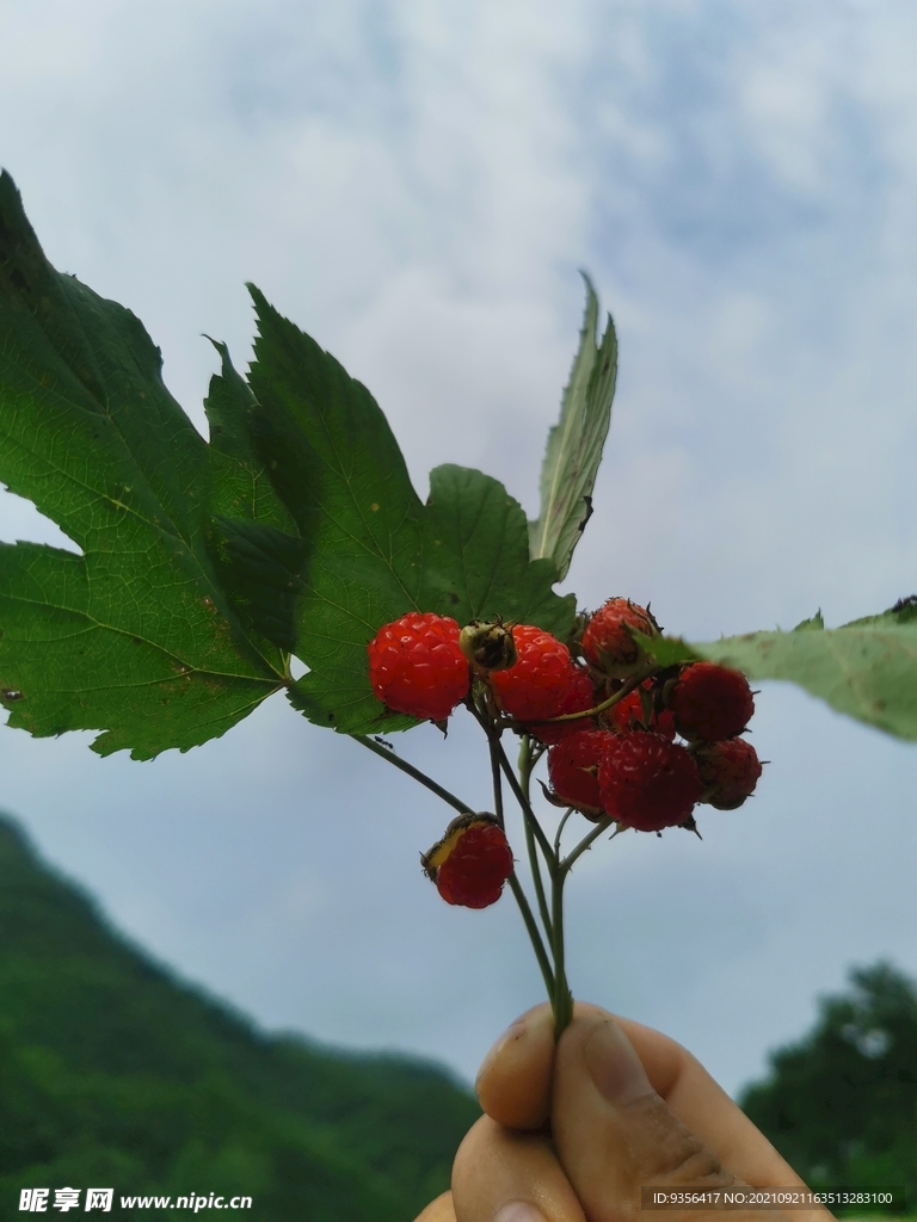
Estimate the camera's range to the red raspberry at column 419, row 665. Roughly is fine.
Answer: 14 cm
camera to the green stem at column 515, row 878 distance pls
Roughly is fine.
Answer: 15 cm
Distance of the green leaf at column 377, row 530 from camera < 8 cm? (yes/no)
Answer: no
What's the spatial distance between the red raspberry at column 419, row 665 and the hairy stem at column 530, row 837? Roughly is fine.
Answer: 4 cm
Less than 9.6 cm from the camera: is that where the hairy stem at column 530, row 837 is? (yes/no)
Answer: no
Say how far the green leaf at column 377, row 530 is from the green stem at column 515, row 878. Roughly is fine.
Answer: 5 cm
